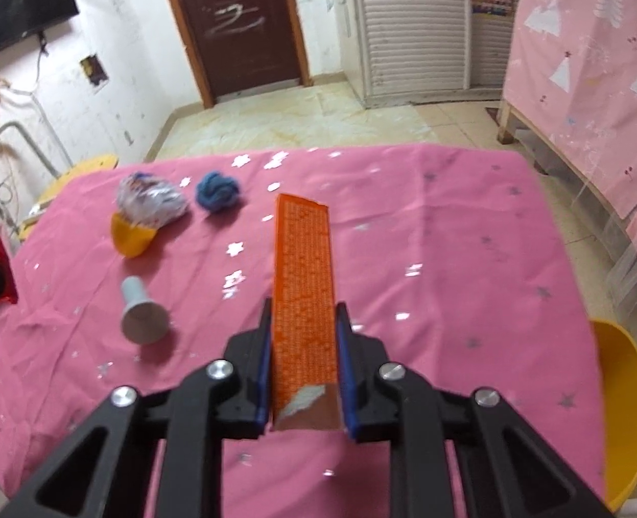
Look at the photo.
The distance between the lens and the flat orange carton at [302, 273] is 11.2cm.
From the silver foil wad at [150, 199] to the flat orange carton at [302, 273] it is 18.8cm.
Along the viewing axis, pixel [451, 118] lies beyond the pink star-print tablecloth at [452, 243] by 149.4cm.
In this image, the depth of the yellow half-shell at [133, 235] is roughly 21.7cm.
The estimated depth of the silver foil wad at [150, 199] from the camera is 23.3cm.
